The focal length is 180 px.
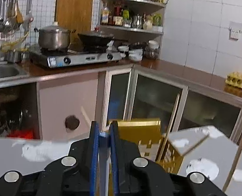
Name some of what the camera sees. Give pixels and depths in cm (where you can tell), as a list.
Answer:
- pot (54, 38): 118.6 cm
- yellow perforated utensil holder (139, 133): 35.2 cm
- pale blue spoon (103, 192)

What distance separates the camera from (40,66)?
1184 mm

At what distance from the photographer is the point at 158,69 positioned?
1.56m

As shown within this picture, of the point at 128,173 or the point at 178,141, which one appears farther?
the point at 178,141

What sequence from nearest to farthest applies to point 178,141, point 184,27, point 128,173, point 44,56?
point 128,173
point 178,141
point 44,56
point 184,27

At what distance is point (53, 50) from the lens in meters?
1.26

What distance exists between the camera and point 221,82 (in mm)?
1452

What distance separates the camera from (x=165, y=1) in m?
1.84

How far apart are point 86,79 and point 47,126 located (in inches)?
18.39

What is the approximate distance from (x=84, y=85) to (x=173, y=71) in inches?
31.11

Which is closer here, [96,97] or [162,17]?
[96,97]

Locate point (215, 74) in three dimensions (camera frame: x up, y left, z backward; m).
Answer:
(0.224, -0.980, -1.699)

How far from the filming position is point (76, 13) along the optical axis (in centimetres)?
162.1

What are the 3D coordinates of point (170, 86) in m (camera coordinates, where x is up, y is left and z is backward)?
(0.088, -0.410, -1.456)

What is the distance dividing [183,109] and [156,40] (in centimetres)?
98.6

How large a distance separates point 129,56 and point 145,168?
178.7 cm

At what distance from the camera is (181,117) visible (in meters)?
1.45

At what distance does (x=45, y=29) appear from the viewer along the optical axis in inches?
45.21
